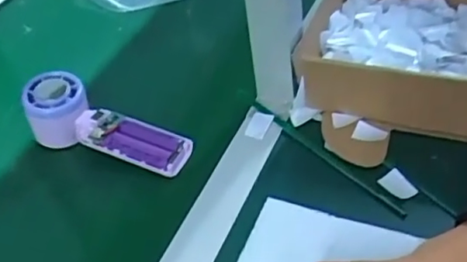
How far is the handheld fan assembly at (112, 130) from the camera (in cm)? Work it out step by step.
Opposite edges: (22, 88), (176, 174)
Real span ≈ 16.9 cm
Apparent span = sqrt((176 - 22)^2 + (174 - 88)^2) = 176 px
Focal length ≈ 570 px
Distance from the camera = focal length * real span / apparent span = 570 * 16.9 / 176 = 54.7 cm
